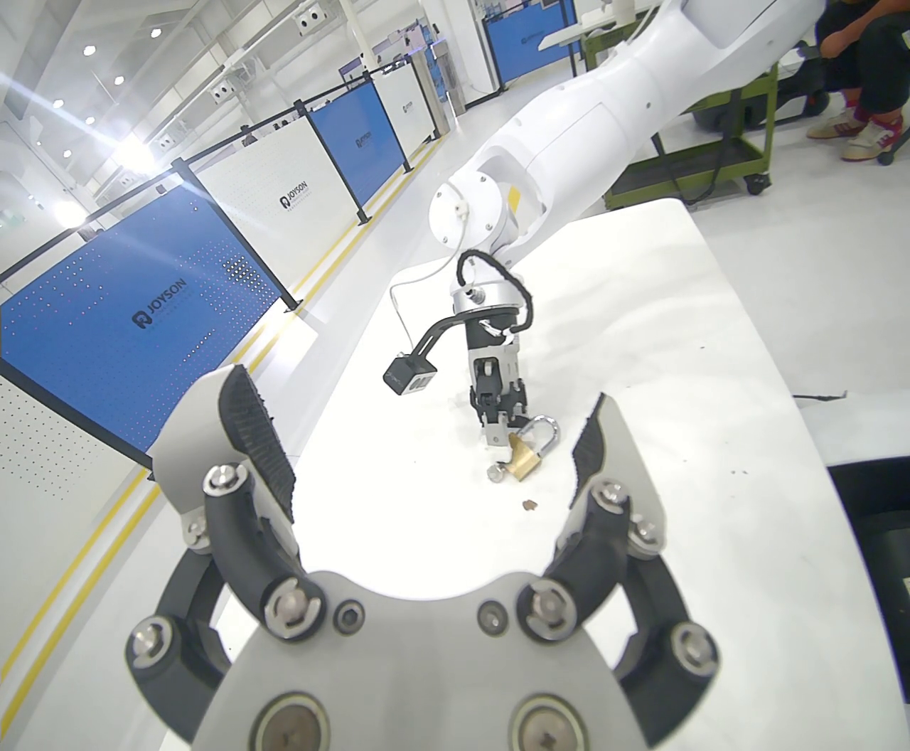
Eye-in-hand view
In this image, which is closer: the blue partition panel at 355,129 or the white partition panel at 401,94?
The blue partition panel
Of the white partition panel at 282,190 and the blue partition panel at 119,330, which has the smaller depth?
The blue partition panel
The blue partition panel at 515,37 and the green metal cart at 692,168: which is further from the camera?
The blue partition panel
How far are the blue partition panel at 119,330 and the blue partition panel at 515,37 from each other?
589.2 centimetres
